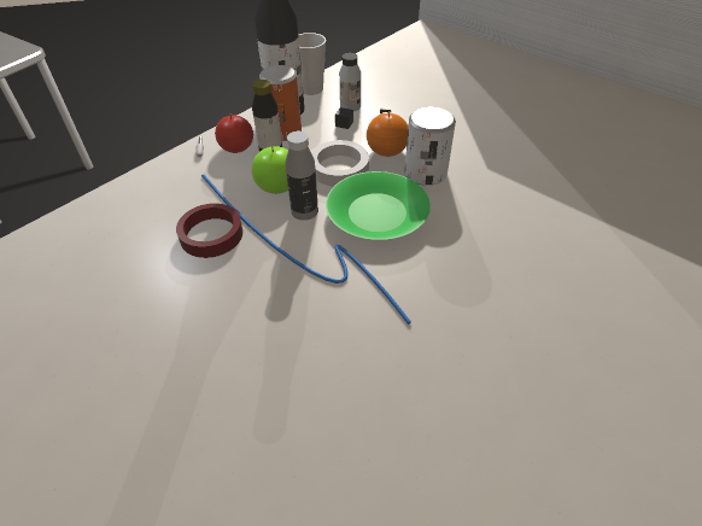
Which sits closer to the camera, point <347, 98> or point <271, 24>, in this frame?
point <271, 24>

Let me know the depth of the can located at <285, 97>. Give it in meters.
I'd estimate 0.897 meters.

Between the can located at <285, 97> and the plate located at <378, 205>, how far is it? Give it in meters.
Around 0.264 meters.

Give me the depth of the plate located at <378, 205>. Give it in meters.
Close to 0.831 meters.

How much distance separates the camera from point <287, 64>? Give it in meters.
That's 0.938 meters.

